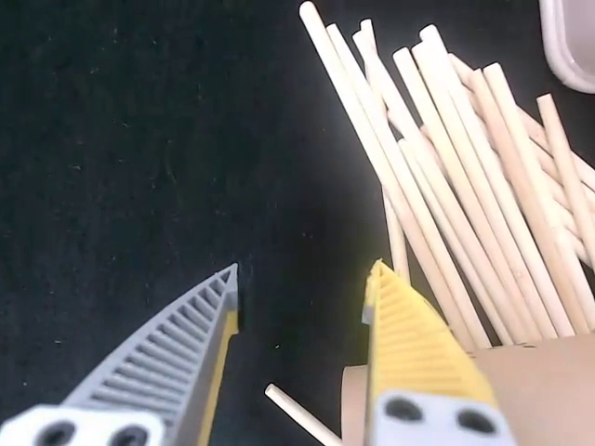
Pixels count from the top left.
Tell me if the point at (399, 317) is farther away than the point at (214, 266). no
What is the distance between the camera and the point at (312, 401) (cm)? Number only. 17.4
How far back from the lens is the point at (266, 146) (cm)? Number only. 16.9
Let me know the depth of the point at (249, 158). In cm, please. Number only. 17.0
Straight-line distance, the point at (312, 401) to the point at (219, 246) (cm)? Number only. 7.4
Let me check the distance from the point at (249, 158) to the point at (579, 154). In cm, please. Number only. 13.1
